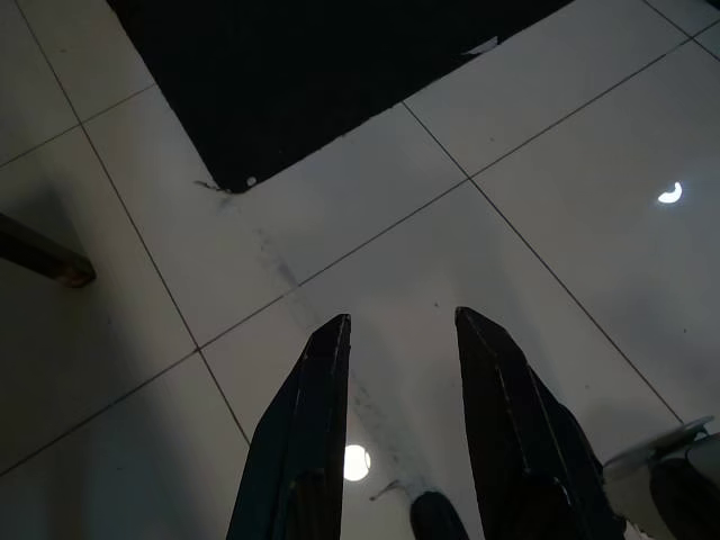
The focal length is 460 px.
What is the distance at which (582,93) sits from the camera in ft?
2.85

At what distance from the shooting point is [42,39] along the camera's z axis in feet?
3.29

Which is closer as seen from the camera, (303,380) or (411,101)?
(303,380)

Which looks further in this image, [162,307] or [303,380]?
[162,307]

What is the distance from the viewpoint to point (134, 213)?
2.765 ft

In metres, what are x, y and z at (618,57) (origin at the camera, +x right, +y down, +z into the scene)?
(0.491, -0.413, 0.889)

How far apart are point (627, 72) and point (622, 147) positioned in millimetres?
167

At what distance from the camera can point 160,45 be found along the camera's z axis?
0.97 metres

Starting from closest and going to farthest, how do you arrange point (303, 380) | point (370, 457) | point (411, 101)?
point (303, 380)
point (370, 457)
point (411, 101)

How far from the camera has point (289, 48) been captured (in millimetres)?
948

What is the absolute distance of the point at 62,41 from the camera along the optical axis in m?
1.00

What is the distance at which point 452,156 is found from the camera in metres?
0.84

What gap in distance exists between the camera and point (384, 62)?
92.1cm

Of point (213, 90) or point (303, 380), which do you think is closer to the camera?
point (303, 380)

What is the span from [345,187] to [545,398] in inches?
30.56

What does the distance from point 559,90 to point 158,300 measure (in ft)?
2.72

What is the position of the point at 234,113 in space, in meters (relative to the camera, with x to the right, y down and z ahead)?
(-0.253, -0.310, 0.901)

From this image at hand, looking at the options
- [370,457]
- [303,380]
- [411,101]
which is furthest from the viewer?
[411,101]

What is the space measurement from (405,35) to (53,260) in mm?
770

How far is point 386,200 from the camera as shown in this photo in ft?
2.69

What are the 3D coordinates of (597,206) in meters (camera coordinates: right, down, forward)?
(0.406, -0.113, 0.800)

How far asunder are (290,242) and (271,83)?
0.35m

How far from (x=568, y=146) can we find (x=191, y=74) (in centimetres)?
75.2
